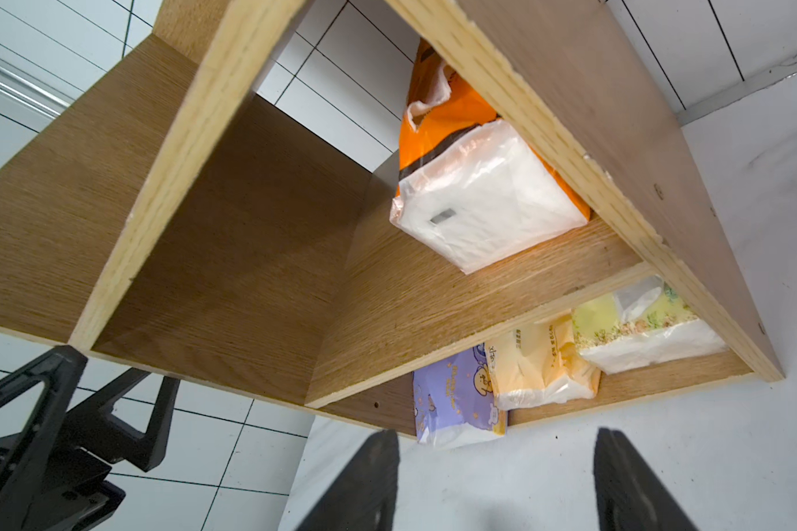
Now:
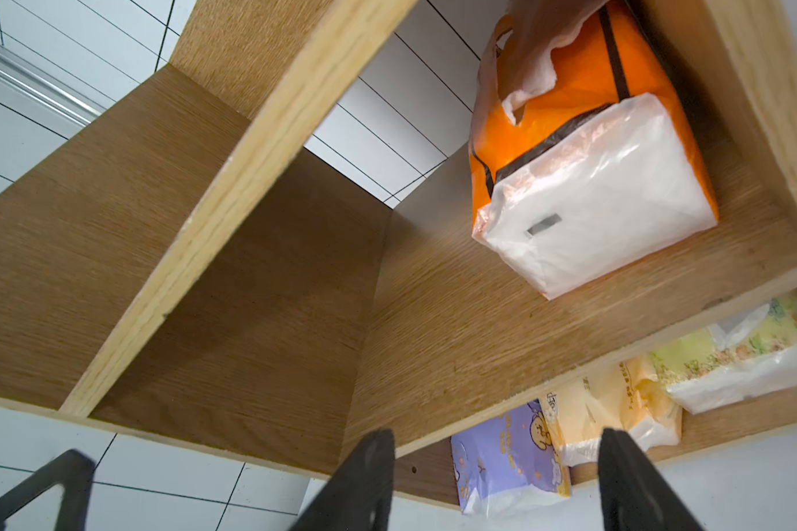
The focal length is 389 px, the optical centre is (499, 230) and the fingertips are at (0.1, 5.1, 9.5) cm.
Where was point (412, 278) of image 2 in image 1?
[378, 242]
